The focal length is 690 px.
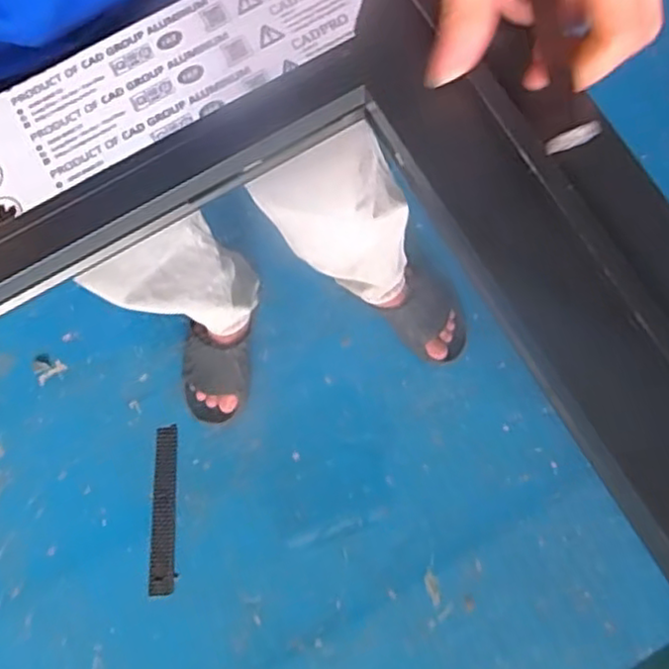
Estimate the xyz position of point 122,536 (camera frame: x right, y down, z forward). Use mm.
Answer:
(-351, 334, 1132)

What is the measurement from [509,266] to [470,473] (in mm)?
913

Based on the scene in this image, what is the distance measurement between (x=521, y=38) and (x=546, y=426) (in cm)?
91.7

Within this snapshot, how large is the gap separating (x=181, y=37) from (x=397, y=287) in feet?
2.683

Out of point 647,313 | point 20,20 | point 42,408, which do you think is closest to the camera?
point 647,313

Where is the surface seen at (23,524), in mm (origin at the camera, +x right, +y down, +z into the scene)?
(-528, 322, 1163)

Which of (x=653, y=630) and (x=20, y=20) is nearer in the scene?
(x=20, y=20)

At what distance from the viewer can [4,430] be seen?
3.936 feet

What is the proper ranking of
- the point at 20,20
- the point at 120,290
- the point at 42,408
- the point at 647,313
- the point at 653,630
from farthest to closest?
the point at 42,408
the point at 653,630
the point at 120,290
the point at 20,20
the point at 647,313

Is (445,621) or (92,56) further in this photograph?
(445,621)

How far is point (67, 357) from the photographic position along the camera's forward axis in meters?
1.199

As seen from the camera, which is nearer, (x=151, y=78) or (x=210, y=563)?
(x=151, y=78)

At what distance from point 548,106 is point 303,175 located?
1.459 ft

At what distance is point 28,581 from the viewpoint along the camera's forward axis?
1142 millimetres

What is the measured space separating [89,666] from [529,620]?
71.8cm

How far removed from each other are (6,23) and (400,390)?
37.21 inches

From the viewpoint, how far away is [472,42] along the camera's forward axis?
0.293 m

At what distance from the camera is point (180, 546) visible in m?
1.144

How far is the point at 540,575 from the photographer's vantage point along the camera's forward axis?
1116 mm

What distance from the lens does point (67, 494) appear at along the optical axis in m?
1.159

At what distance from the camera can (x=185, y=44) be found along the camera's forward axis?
326 mm

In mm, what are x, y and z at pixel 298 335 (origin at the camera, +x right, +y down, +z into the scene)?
(-63, 3, 1201)

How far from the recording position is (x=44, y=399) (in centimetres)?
118.8
